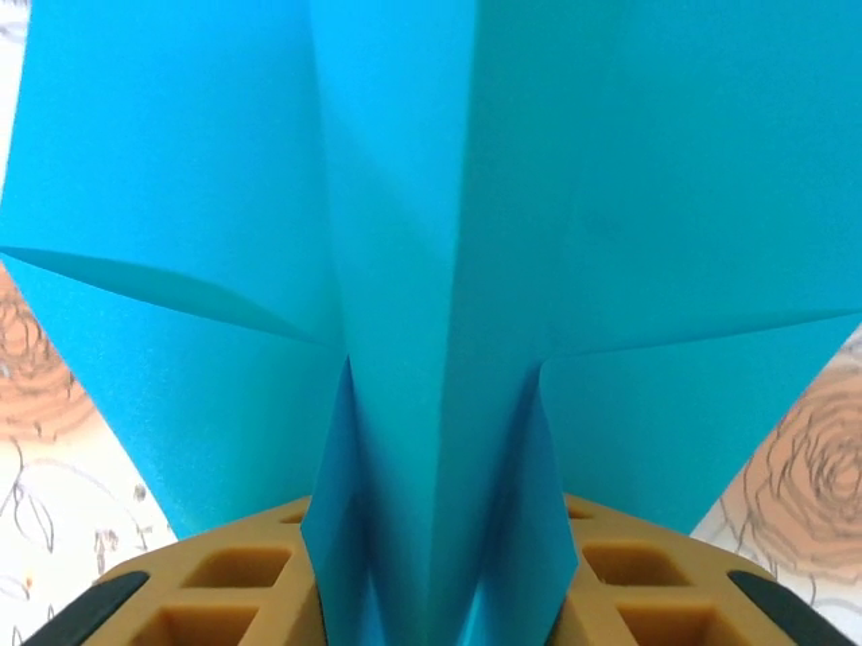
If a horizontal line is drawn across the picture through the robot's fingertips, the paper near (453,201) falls above it.
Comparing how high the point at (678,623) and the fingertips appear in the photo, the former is lower.
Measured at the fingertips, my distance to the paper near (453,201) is 2.2 in.
